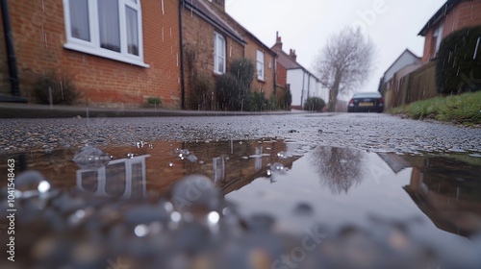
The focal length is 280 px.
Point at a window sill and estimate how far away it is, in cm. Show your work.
Location: (106, 55)
Edges: (63, 44), (149, 65)
Span in pixels = √((149 − 63)² + (65 − 44)²) = 89 px
Physical span ≈ 150.0 cm
Distance from the camera = focal length × physical span / span in pixels = 280 × 150.0 / 89 = 471.9 cm
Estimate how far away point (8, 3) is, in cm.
385.6
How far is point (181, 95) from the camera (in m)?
6.852
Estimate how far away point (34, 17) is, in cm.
409.2
